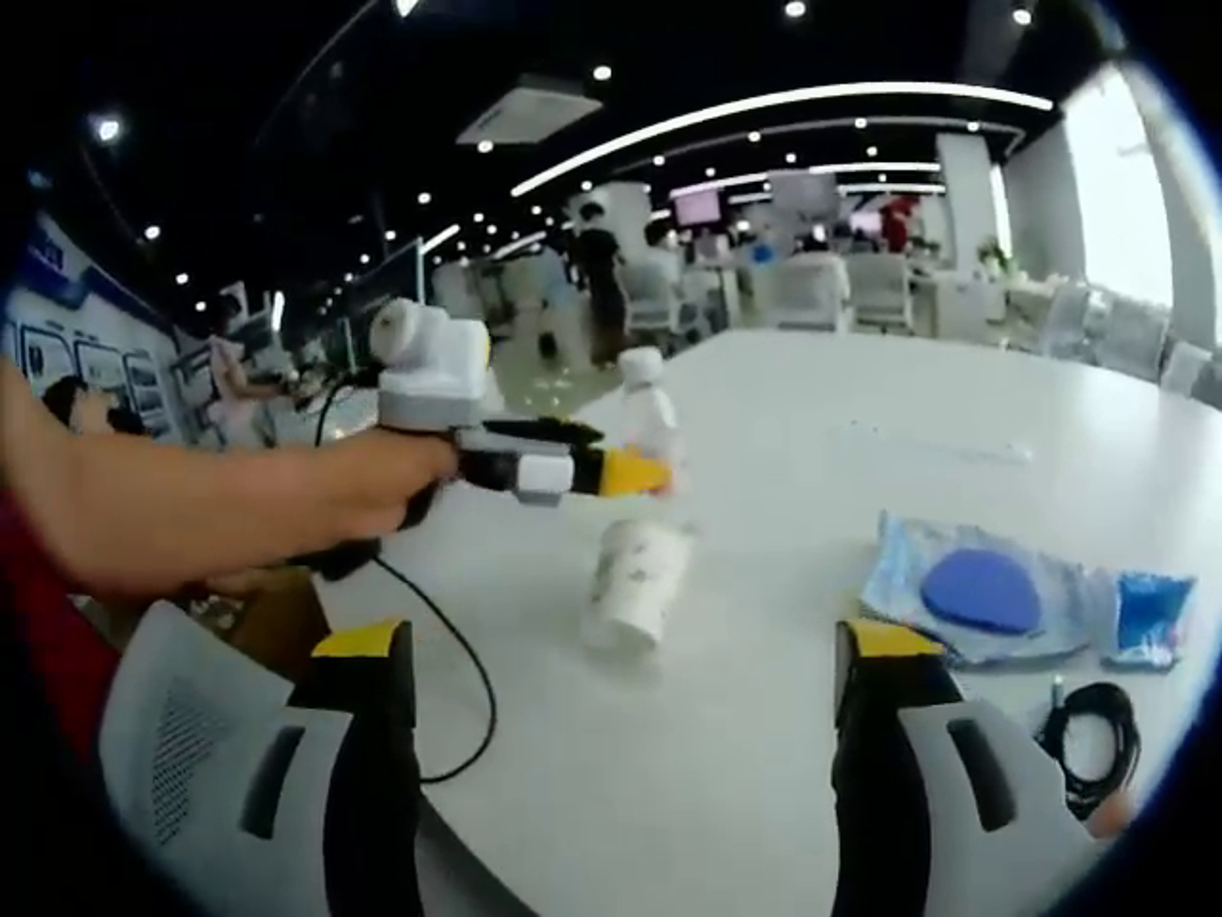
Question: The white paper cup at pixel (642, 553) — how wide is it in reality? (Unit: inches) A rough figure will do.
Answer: 2 inches

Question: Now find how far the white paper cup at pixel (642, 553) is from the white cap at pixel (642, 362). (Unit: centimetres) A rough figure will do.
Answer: 14 centimetres

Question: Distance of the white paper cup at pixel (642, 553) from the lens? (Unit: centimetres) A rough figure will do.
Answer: 27 centimetres

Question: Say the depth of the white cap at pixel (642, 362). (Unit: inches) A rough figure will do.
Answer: 12 inches

